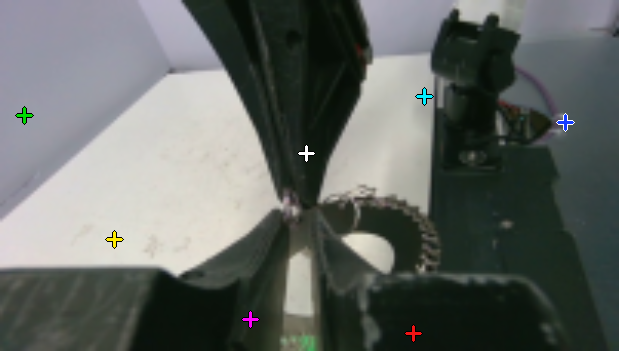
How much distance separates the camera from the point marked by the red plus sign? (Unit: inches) 1.2
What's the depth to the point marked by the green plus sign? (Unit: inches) 23.9
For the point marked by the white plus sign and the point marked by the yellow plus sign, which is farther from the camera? point marked by the yellow plus sign
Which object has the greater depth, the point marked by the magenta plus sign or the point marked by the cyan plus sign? point marked by the cyan plus sign
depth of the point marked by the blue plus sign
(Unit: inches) 16.8
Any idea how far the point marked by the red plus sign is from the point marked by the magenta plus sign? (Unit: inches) 2.0
